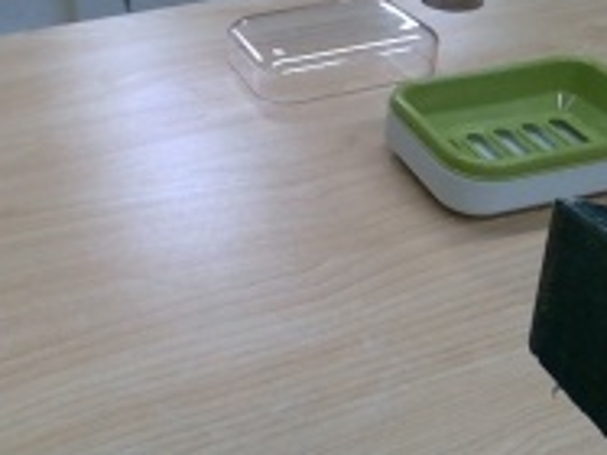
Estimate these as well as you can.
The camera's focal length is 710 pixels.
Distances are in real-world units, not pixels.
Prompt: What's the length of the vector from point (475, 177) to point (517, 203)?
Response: Approx. 27 mm

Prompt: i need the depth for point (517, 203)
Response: Approx. 361 mm

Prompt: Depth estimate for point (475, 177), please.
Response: Approx. 352 mm

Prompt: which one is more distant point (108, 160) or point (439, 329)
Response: Point (108, 160)

